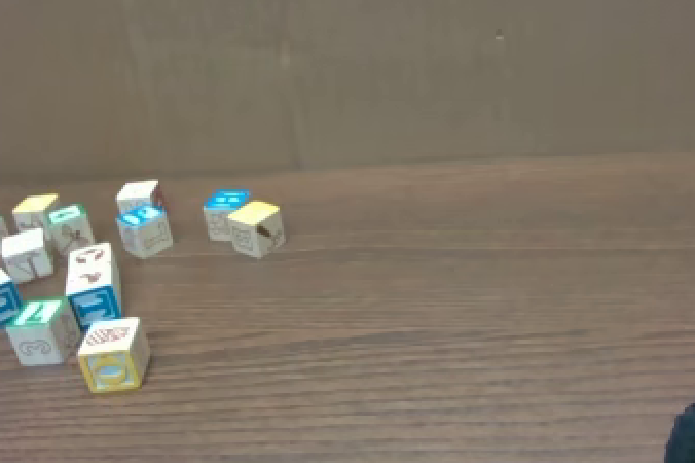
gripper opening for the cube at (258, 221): 0.038 metres
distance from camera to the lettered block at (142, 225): 0.522 metres
